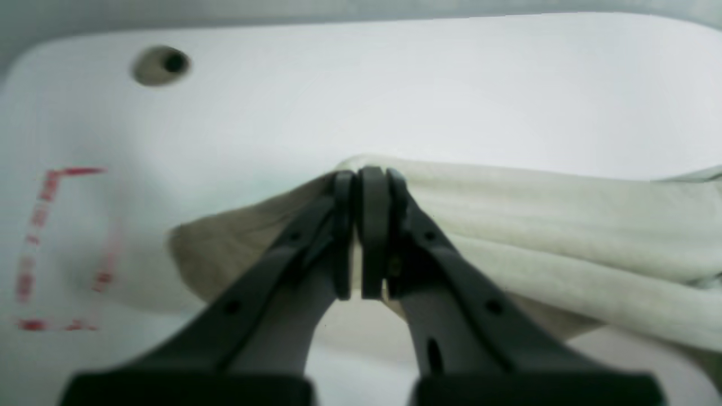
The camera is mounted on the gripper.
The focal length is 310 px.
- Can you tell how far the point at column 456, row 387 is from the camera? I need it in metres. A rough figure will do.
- 0.04 metres.
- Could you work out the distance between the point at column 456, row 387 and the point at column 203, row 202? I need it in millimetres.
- 296 millimetres.
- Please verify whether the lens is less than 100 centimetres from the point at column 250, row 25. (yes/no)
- Yes.
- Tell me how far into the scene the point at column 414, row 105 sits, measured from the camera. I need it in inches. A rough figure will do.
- 14 inches.
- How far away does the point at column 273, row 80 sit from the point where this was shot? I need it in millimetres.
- 368 millimetres.
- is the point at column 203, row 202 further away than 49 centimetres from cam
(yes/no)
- No.
